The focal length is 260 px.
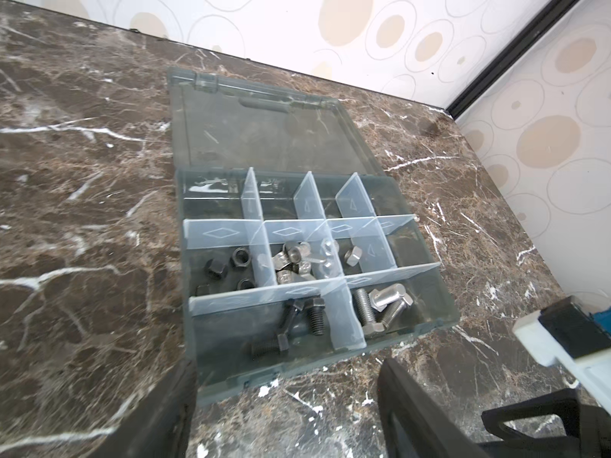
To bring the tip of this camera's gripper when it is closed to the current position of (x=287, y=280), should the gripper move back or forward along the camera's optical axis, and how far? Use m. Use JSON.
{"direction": "forward", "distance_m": 0.183}

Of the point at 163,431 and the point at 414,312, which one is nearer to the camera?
the point at 163,431

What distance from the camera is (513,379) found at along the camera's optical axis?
0.37m

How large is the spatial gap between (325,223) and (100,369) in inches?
9.17

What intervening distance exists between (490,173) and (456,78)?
241 millimetres

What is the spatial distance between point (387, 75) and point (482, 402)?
0.62 m

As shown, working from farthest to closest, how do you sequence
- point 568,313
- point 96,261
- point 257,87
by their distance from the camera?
point 257,87, point 96,261, point 568,313

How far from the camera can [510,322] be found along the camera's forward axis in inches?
16.70

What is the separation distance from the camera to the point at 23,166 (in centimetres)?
23.2

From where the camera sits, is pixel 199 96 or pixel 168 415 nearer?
pixel 168 415

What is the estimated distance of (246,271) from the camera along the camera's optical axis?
0.28m

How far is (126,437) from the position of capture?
58 millimetres

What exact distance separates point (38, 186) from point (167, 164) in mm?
121

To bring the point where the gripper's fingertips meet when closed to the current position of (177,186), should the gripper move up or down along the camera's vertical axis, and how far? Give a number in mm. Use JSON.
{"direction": "up", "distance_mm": 90}

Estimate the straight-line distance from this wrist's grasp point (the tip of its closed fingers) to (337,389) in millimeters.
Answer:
203

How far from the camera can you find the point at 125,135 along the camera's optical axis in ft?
0.96

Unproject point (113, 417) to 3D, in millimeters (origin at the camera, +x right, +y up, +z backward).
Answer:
(-147, -134, -184)

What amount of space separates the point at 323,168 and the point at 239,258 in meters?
0.20

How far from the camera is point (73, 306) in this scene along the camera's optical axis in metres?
0.20

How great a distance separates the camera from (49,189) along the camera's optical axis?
0.765ft

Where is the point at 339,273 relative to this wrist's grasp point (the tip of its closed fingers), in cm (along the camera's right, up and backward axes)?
(4.1, 0.9, -17.0)

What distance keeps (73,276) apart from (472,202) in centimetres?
63.9

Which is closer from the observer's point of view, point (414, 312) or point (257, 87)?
point (414, 312)

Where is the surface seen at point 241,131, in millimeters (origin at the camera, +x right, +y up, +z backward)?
(-95, 135, -374)

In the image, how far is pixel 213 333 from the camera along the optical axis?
0.24 meters

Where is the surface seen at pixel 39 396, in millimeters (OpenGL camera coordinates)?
(-194, -114, -172)

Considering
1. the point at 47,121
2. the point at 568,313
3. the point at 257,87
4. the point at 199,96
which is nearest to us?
the point at 568,313
